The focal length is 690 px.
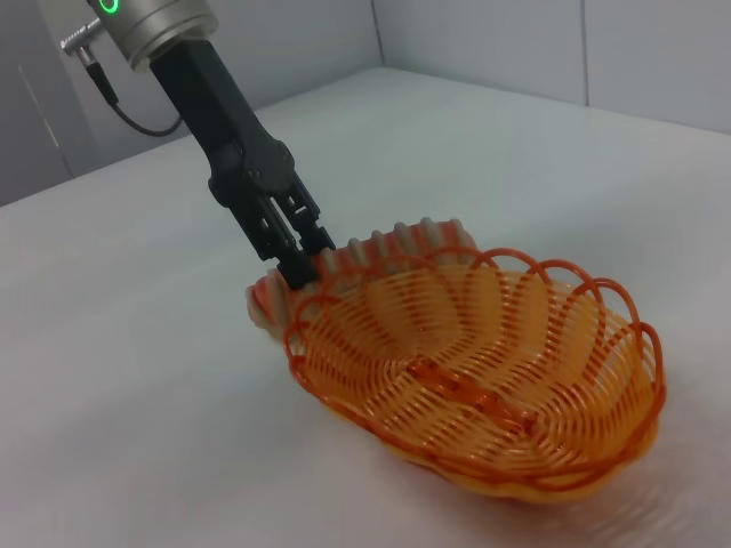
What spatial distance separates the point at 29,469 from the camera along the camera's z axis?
383 millimetres

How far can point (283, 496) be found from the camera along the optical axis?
32.6cm

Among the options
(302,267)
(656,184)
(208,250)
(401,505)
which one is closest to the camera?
(401,505)

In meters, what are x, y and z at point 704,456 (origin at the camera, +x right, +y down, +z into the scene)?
(0.138, 0.076, 0.292)

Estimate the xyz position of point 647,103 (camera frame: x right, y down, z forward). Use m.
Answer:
(0.239, -0.150, 0.609)

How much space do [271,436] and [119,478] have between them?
81mm

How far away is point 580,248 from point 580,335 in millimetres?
132

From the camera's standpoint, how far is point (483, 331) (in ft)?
1.239

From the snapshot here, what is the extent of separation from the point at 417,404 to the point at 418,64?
67.4cm

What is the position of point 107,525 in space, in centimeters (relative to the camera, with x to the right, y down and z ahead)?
(-12.7, 12.0, 33.4)

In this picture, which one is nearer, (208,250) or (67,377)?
(67,377)

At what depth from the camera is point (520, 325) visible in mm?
364

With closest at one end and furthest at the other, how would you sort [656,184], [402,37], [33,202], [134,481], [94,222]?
[134,481]
[656,184]
[94,222]
[33,202]
[402,37]

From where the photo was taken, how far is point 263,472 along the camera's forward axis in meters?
0.342

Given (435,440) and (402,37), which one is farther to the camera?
(402,37)

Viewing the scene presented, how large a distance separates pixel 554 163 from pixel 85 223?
1.510 feet

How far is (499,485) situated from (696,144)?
399mm

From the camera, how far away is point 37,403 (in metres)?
0.438

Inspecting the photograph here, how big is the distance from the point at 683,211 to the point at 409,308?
0.207m

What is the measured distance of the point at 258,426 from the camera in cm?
37.3

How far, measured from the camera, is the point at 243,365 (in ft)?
1.394

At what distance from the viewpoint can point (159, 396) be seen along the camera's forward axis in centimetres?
41.7
